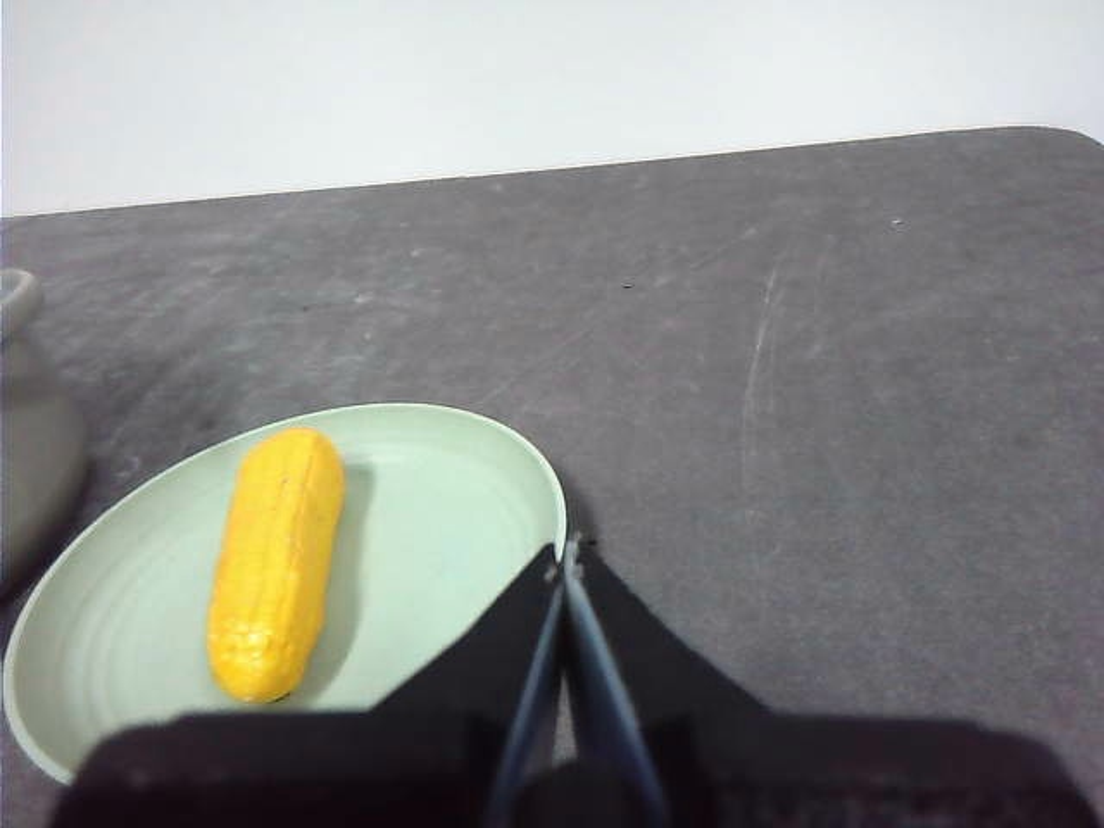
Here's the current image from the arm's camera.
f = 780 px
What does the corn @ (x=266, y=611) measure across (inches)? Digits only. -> 1.5
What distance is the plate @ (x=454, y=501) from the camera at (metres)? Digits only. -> 0.338
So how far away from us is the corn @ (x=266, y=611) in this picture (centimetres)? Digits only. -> 25.4
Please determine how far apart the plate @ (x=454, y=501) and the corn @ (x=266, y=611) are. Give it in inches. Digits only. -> 4.0
